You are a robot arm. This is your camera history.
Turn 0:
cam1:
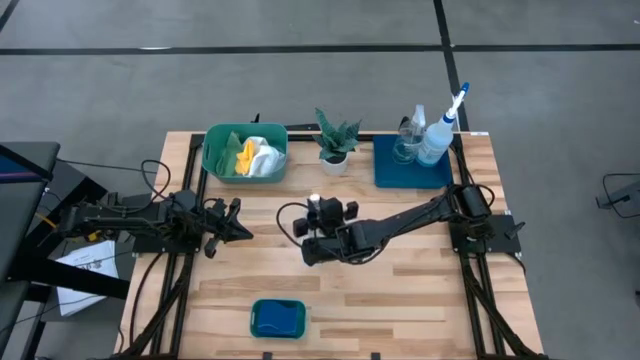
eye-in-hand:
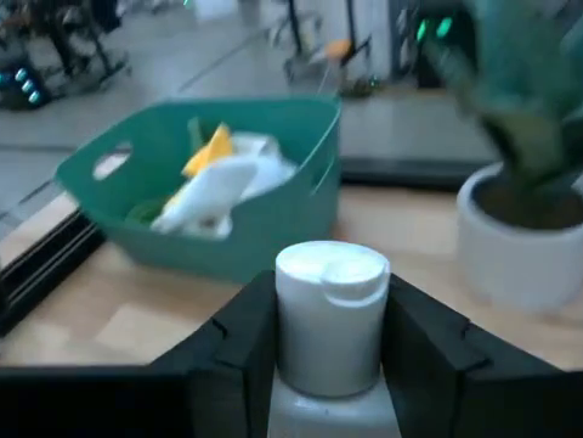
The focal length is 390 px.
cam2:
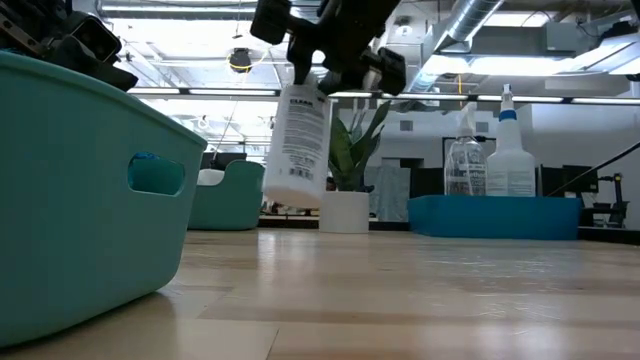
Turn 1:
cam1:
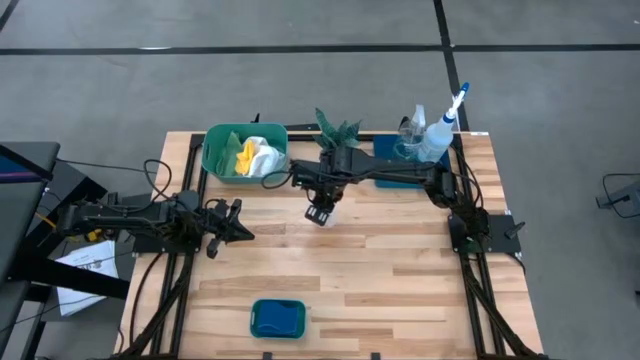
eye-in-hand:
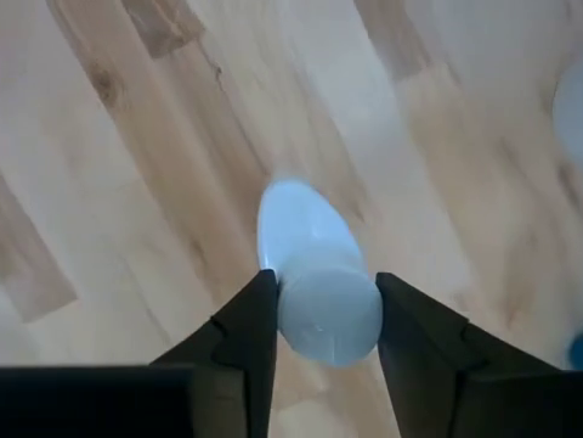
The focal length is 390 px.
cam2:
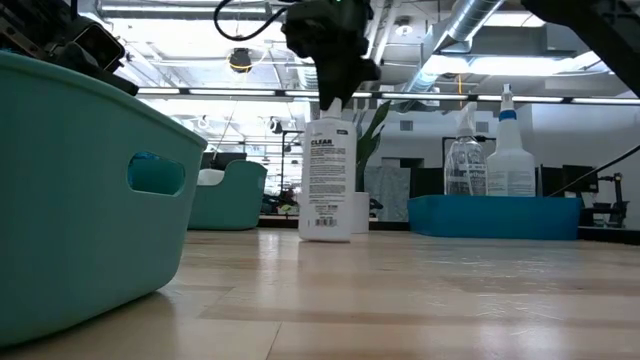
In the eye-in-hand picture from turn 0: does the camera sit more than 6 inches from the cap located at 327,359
no
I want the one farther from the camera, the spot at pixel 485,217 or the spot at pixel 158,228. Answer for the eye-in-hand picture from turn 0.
spot at pixel 158,228
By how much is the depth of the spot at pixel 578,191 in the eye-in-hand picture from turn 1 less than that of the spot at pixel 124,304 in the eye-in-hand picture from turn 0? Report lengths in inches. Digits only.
5.3
